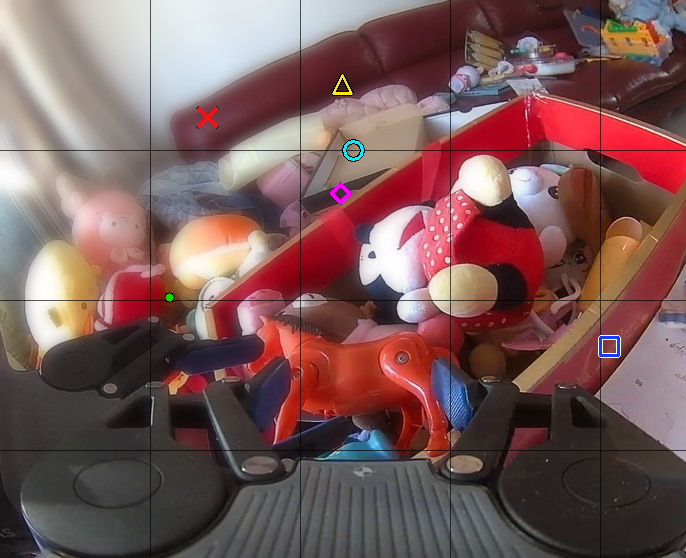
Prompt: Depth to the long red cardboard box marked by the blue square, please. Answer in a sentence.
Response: The camera is separated from the long red cardboard box marked by the blue square by 239 mm.

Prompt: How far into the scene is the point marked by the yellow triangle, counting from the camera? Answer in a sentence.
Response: The point marked by the yellow triangle is at a depth of 1326 mm.

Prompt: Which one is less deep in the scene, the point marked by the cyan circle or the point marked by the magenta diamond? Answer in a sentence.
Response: Of the two, the point marked by the cyan circle and the point marked by the magenta diamond, the one nearest the camera is the point marked by the magenta diamond.

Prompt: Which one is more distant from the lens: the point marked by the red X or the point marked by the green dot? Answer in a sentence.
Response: Of the two, the point marked by the red X and the point marked by the green dot, the farther is the point marked by the red X.

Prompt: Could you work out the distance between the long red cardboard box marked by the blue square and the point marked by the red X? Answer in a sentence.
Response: A straight line from the long red cardboard box marked by the blue square to the point marked by the red X would be 1471 mm long.

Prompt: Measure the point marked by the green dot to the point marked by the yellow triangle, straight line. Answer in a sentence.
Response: Going straight from the point marked by the green dot to the point marked by the yellow triangle covers 1126 mm.

